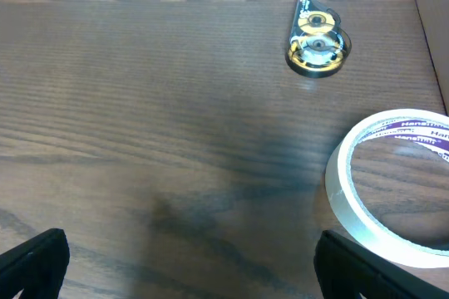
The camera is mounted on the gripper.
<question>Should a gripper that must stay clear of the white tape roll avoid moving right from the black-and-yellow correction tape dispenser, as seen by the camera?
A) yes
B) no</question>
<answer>A</answer>
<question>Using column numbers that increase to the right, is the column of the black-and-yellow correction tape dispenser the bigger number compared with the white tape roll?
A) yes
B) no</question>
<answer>B</answer>
